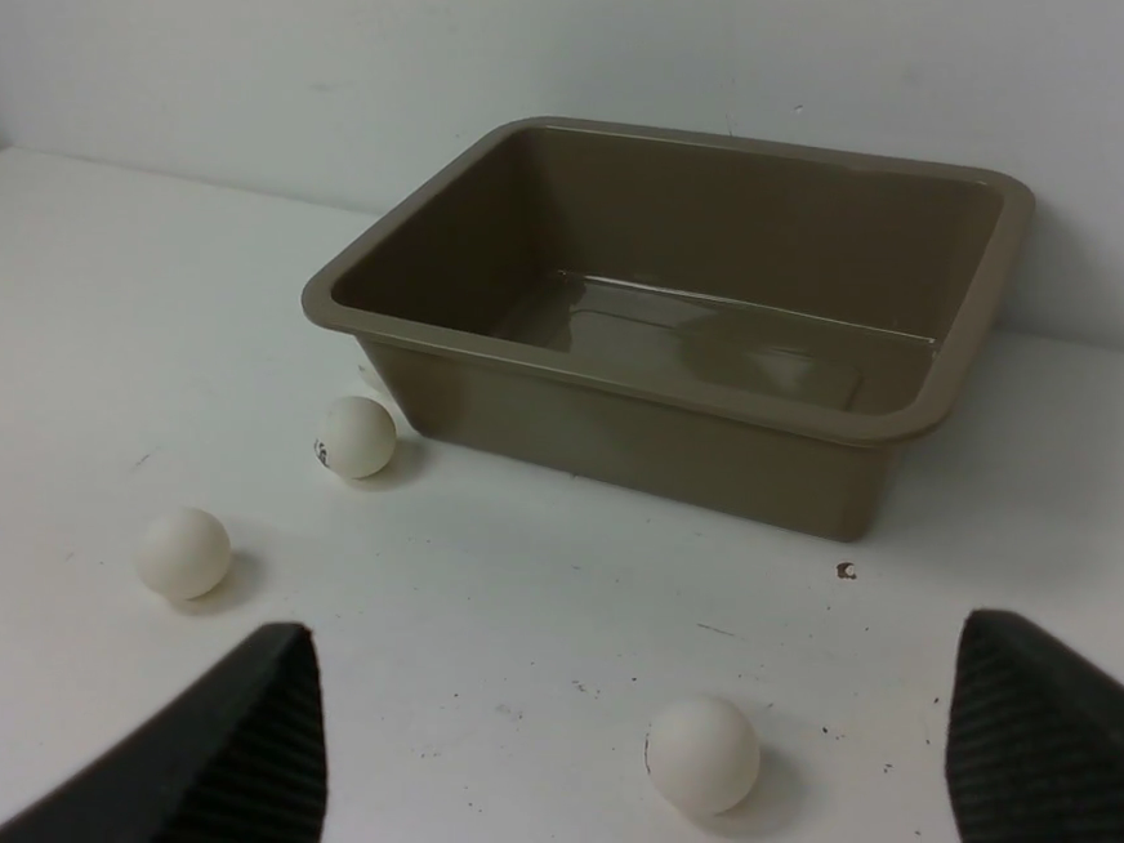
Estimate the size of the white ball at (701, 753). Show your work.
Actual size ≈ 4.0 cm
Opposite edges: (660, 712), (744, 796)
Apparent size = √((744 - 660)² + (796 - 712)²) = 119 px
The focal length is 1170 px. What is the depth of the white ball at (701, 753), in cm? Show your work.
Distance from the camera = focal length · actual size / apparent size = 1170 · 4.0 / 119 = 39.3 cm
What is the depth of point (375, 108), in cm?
76.0
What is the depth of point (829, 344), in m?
0.645
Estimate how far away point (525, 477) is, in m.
0.575
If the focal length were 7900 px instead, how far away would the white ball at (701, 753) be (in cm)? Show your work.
Distance from the camera = focal length · actual size / apparent size = 7900 · 4.0 / 119 = 265.5 cm
